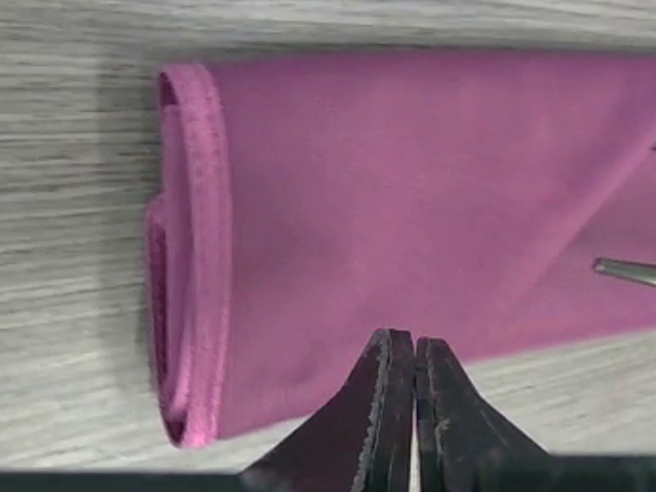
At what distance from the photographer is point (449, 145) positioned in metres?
0.18

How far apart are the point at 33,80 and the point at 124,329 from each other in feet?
0.19

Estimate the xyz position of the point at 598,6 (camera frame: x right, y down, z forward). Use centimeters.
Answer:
(7.9, -7.0, 21.0)

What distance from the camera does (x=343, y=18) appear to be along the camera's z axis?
0.593 ft

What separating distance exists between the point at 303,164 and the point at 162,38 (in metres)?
0.04

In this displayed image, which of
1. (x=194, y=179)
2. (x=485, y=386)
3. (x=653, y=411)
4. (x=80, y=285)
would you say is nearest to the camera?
(x=194, y=179)

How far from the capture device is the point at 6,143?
0.16m

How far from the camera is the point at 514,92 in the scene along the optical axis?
190 millimetres

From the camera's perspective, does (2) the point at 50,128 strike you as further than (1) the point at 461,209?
No

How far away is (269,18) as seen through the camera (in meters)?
0.17

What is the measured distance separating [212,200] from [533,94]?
91 millimetres

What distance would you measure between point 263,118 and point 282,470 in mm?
94

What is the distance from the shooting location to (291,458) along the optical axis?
86 mm

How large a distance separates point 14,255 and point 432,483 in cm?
12.1

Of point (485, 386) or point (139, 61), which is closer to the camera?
point (139, 61)

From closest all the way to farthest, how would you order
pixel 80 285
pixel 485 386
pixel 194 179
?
pixel 194 179 < pixel 80 285 < pixel 485 386

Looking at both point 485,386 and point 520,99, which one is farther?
point 485,386

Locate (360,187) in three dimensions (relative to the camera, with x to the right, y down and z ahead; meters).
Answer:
(0.008, -0.014, 0.174)

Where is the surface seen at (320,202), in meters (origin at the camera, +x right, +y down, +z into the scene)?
(-0.001, -0.010, 0.170)

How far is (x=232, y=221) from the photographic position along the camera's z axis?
16.0cm

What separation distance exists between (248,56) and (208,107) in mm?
26

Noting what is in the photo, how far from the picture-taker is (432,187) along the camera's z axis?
0.18 meters

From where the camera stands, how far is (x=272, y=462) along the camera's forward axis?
86mm
